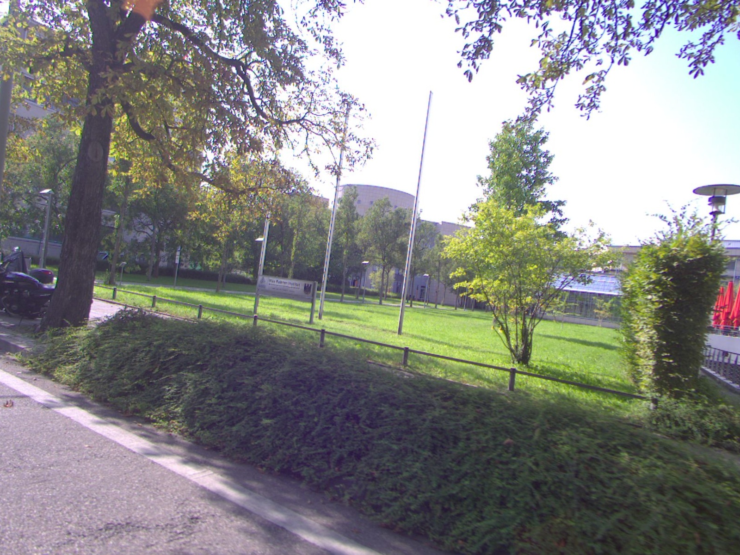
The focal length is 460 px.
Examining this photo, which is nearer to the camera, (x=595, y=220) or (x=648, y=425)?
(x=648, y=425)

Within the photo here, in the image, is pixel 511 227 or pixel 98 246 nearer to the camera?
pixel 98 246

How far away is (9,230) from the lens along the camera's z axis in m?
25.9

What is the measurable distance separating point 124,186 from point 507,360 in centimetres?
1827

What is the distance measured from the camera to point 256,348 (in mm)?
5245

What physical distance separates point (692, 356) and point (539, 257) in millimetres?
3975

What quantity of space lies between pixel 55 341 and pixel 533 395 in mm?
8049

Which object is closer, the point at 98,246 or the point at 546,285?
the point at 98,246

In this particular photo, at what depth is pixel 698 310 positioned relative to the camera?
290 inches

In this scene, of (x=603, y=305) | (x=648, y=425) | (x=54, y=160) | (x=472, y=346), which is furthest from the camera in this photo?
(x=603, y=305)

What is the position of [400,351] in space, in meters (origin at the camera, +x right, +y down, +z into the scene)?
(0.72, 1.74, 11.11)

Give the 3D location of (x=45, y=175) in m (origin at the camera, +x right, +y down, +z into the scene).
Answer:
(-17.09, -5.12, 23.42)

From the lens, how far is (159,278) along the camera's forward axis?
33114mm

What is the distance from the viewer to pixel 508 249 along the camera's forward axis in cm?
1027

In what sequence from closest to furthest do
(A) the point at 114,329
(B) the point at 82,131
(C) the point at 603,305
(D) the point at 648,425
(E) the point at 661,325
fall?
1. (A) the point at 114,329
2. (D) the point at 648,425
3. (E) the point at 661,325
4. (B) the point at 82,131
5. (C) the point at 603,305

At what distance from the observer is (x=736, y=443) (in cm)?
641

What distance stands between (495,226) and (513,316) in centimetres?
228

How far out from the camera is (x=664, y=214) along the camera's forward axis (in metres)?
8.47

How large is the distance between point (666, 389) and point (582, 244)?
4161 millimetres

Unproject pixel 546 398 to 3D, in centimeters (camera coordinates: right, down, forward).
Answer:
(297, 198, 780)

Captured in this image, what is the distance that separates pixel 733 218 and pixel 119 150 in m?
12.4

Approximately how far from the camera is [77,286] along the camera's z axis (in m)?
7.78

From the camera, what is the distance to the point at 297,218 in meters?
29.8
